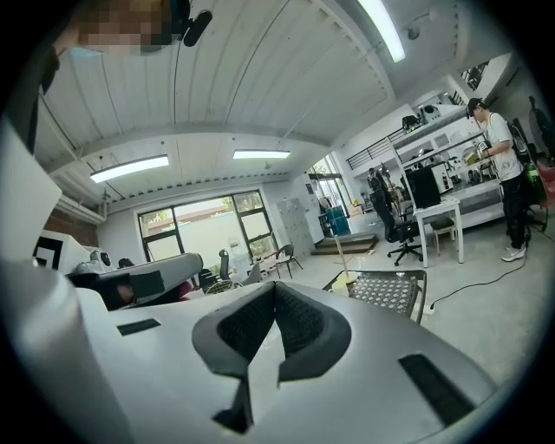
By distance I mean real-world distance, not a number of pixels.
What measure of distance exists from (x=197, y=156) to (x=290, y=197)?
316.9 cm

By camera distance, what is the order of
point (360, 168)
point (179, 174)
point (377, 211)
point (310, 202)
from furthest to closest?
point (360, 168), point (310, 202), point (179, 174), point (377, 211)

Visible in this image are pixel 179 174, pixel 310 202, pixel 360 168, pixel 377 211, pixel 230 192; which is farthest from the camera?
pixel 360 168

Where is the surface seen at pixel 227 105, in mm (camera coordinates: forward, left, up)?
(1323, 660, 1492)

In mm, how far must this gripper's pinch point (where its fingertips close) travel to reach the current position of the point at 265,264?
3364

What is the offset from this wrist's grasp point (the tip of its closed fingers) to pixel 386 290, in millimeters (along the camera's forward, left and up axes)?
(439, -603, -341)

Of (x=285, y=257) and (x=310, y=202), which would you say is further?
(x=310, y=202)

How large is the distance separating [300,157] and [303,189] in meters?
1.552

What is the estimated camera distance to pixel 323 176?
228.54 inches

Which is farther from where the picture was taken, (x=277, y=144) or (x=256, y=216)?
(x=256, y=216)

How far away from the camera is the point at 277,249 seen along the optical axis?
410.1cm

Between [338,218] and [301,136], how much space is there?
2.842 meters

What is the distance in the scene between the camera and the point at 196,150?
6.240 feet

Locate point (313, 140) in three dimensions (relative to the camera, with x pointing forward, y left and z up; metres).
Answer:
(2.680, -0.809, 1.824)

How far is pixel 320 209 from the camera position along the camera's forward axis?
5.137 meters

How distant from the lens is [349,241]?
300.2cm

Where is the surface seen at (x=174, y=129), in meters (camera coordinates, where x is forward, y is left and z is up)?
(1.212, 1.322, 1.150)

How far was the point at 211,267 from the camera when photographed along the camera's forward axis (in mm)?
3035

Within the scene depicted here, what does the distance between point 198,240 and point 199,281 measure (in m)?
1.017

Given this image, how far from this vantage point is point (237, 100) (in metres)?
1.302

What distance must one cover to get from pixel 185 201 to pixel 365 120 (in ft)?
15.465

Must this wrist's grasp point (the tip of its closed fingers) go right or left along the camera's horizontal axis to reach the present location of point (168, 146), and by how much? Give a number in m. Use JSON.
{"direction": "left", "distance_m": 1.699}

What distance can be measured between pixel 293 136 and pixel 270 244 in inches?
118.85

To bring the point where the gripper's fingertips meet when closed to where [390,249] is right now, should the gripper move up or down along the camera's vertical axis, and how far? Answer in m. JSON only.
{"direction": "down", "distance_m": 0.524}

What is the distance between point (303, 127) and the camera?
7.421 ft

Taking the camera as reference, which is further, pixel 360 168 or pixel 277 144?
pixel 360 168

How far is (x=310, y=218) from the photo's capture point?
4.159 m
